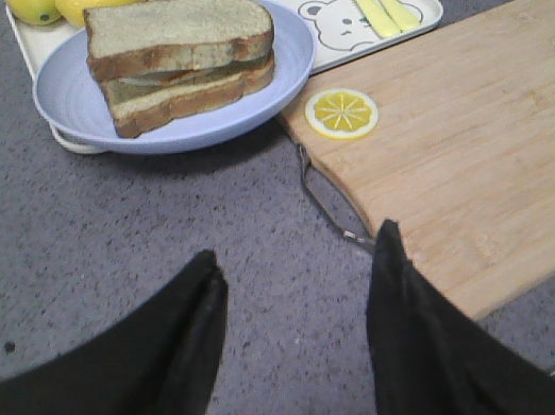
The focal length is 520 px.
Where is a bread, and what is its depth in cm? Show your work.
Location: (184, 33)
Opposite edges: (88, 45), (272, 24)
Size in pixels = √((272 - 88)² + (45 - 24)²) = 185 px
True size ≈ 13.5 cm
Distance = focal length · true size / size in pixels = 520 · 13.5 / 185 = 37.9 cm
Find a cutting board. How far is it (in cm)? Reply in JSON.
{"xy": [503, 157], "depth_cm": 39.5}
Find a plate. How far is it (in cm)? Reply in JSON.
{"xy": [68, 97], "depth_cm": 42.2}
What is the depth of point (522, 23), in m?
0.501
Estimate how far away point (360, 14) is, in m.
0.538
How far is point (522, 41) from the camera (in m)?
0.484
